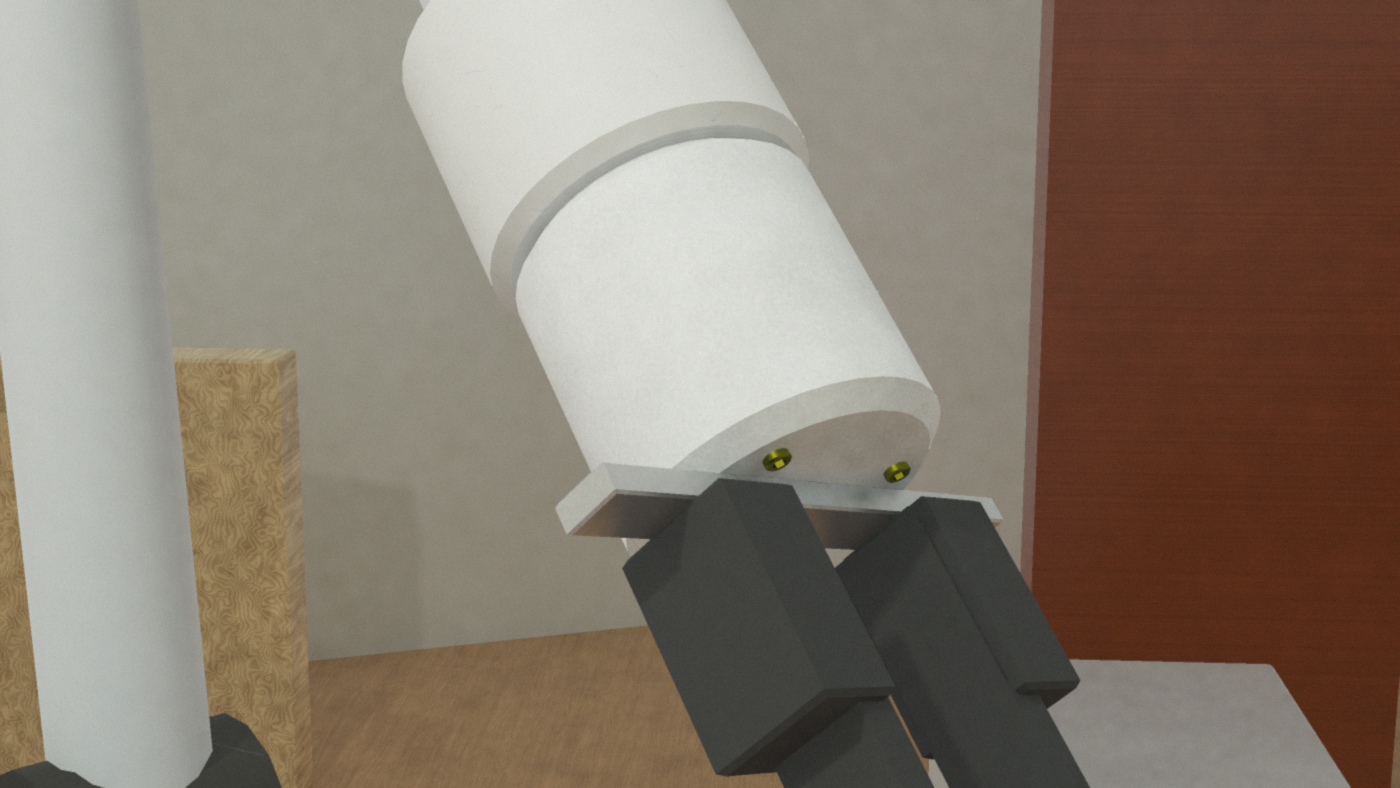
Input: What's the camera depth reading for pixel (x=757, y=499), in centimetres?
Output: 31.7 centimetres
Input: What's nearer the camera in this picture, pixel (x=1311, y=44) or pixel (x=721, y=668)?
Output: pixel (x=721, y=668)
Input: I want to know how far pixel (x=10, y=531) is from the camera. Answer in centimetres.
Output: 253.3 centimetres
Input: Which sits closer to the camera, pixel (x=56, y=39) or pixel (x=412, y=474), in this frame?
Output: pixel (x=56, y=39)
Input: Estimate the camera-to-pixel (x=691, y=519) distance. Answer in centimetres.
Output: 31.7 centimetres
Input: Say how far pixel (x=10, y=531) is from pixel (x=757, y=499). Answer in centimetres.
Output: 239.4 centimetres
